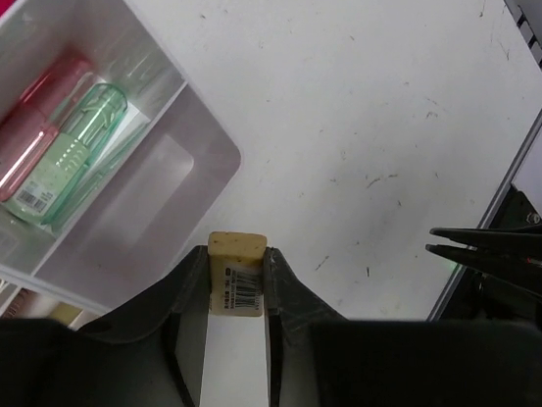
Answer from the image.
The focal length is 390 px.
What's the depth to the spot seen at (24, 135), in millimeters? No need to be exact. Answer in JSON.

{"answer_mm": 182}

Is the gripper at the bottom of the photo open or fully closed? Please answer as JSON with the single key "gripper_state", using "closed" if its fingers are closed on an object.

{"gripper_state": "closed"}

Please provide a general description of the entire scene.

A pale, marked work surface is viewed from above, with dark gripper fingers entering from the bottom edge around a small tan item. At the upper left is a light-coloured divided container holding translucent pink and green items. Further dark pointed parts are visible at the right edge.

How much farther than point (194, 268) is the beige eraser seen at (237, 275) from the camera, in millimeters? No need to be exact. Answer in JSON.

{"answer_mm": 23}

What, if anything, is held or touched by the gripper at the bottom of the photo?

A small tan block with a barcode

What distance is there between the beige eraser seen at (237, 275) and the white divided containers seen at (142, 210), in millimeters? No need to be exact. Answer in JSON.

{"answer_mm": 116}

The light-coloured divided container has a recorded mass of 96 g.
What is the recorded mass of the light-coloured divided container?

96 g

